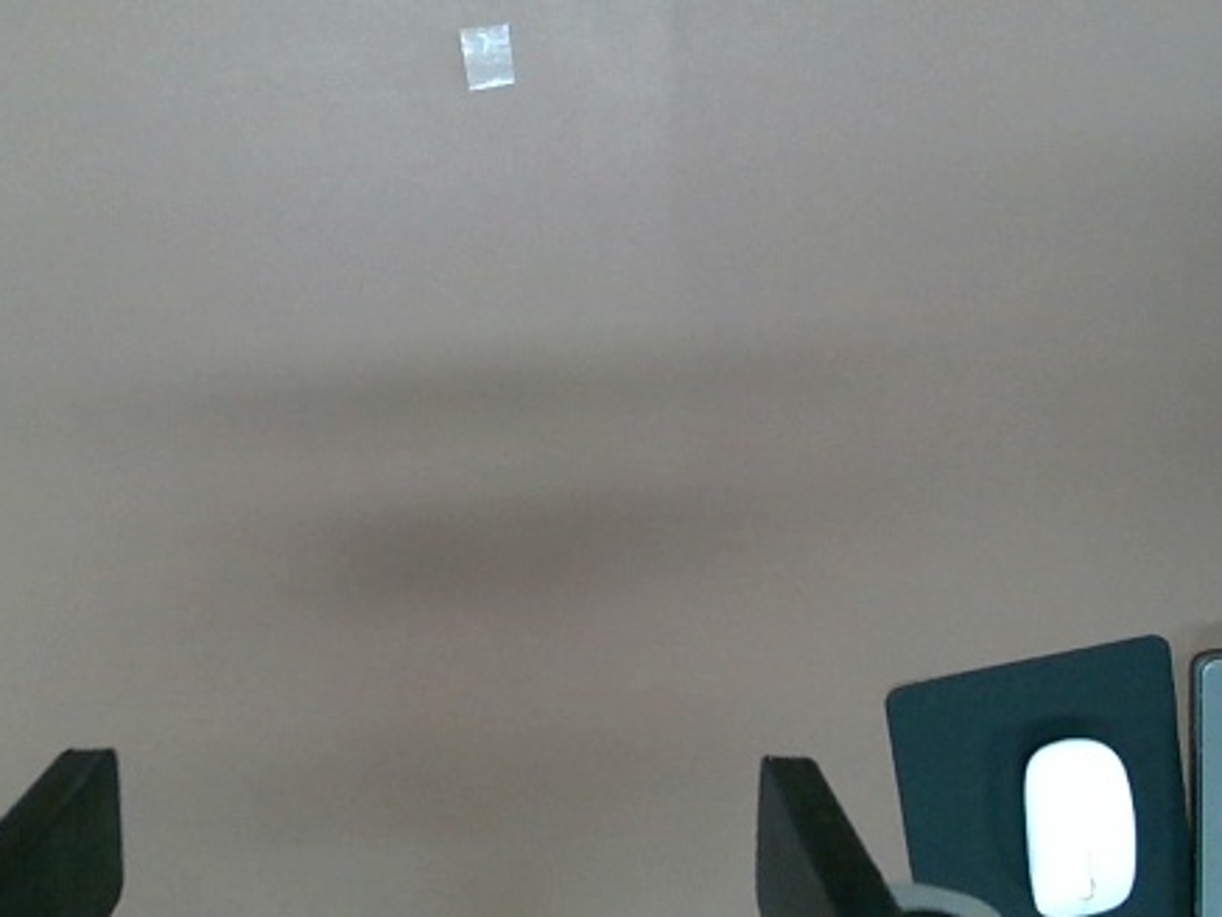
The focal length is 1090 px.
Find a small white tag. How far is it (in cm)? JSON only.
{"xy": [485, 43], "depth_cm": 54.1}
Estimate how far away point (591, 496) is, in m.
0.587
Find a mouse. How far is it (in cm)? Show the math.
Position in the image: (1075, 778)
Endpoints: (1028, 831), (1134, 824)
Size in the image = sqrt((1134 - 1028)^2 + (831 - 824)^2) = 106 px
Real size ≈ 6.0 cm
Depth = focal length * real size / size in the image = 1090 * 6.0 / 106 = 61.7 cm
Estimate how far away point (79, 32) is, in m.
0.539
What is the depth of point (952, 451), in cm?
58.2
